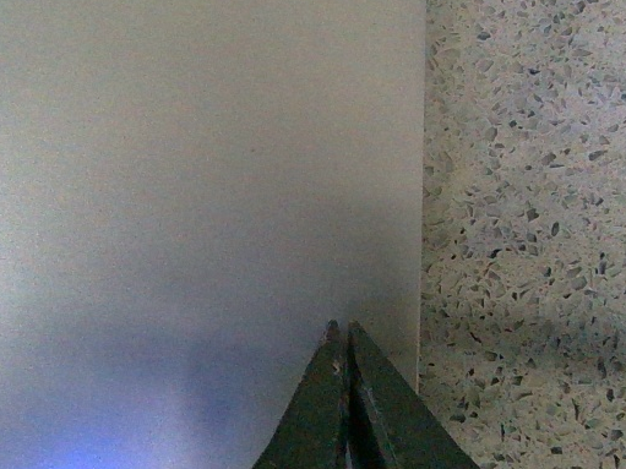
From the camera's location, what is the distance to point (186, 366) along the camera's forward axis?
4.06 inches

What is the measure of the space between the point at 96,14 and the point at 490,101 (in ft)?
0.323

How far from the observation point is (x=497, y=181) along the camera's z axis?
12.2cm

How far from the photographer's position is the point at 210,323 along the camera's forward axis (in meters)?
0.105

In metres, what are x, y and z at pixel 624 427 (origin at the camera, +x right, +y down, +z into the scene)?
(0.070, 0.044, 0.114)

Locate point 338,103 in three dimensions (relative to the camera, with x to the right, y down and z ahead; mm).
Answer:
(6, -31, 115)

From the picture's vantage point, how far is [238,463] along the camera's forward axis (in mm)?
101

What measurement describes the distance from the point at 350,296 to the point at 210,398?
38mm

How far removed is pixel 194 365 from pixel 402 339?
4.7cm

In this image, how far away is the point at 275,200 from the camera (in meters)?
0.109

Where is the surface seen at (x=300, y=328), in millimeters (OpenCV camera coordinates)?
(-3, 21, 107)

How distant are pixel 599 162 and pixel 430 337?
0.194 feet

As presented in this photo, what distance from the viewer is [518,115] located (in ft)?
0.406

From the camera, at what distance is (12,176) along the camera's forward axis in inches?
4.11

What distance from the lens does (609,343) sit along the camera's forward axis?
0.116m

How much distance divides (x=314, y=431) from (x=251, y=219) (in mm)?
51

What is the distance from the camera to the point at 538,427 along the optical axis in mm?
115

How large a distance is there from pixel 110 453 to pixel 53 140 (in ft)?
0.227
